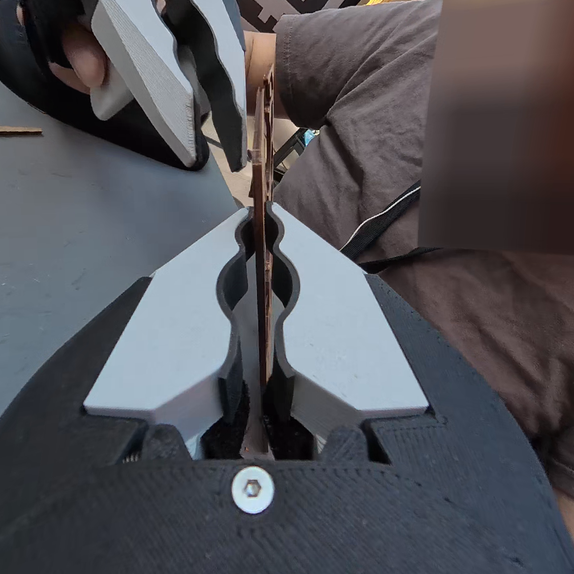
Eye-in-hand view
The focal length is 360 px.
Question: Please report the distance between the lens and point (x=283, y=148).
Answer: Roughly 88.2in.

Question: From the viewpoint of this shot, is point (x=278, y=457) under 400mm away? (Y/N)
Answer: Y.

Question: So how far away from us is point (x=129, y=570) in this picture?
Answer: I'd estimate 1.9in.

